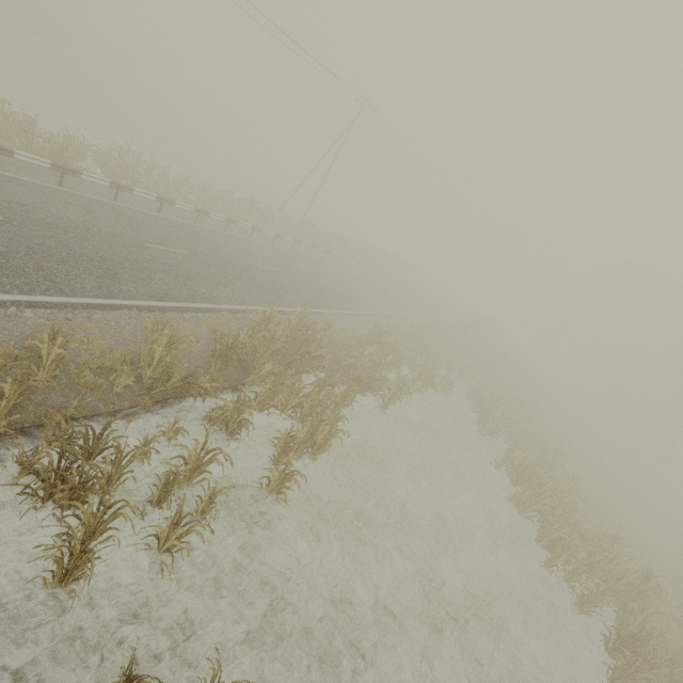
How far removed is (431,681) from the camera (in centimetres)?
745

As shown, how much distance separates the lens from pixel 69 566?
4.89 m

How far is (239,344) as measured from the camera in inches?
392

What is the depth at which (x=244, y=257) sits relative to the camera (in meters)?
18.1

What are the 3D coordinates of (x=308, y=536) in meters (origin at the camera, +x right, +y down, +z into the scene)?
(-0.82, 4.88, 8.55)

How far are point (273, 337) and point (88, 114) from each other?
29330mm

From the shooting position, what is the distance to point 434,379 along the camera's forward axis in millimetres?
20078

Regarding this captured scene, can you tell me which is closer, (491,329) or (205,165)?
(205,165)

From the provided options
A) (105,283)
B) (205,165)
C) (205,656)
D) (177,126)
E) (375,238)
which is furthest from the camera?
(375,238)

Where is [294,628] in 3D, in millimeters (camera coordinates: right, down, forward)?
(-942, 5683, 6773)

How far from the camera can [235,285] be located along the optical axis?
49.1 feet

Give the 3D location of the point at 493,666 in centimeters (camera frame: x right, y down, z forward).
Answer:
(382, 816, 858)

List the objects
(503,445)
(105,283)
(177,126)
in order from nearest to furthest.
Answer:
(105,283), (503,445), (177,126)

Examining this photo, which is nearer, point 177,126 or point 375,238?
point 177,126

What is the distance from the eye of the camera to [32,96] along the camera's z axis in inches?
894

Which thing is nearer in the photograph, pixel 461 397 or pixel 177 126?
pixel 461 397

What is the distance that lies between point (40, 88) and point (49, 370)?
30.8 meters

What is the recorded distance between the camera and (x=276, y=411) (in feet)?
35.3

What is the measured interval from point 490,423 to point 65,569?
17862 mm
